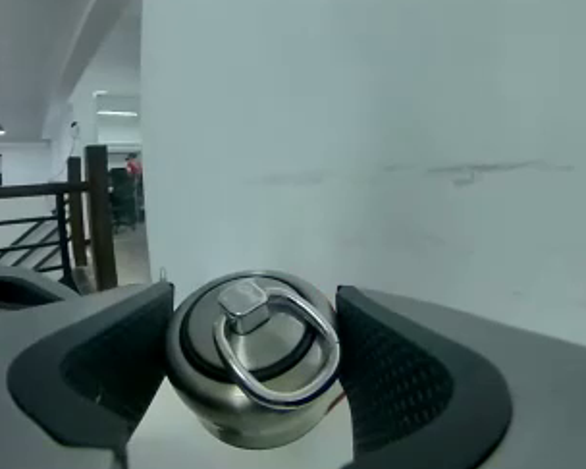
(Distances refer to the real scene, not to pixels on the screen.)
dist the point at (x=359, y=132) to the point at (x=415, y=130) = 80 mm
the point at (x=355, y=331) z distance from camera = 89 mm
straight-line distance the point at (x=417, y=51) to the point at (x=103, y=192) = 2118 mm
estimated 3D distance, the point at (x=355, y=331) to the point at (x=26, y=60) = 5183 mm
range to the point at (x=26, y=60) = 2657 mm
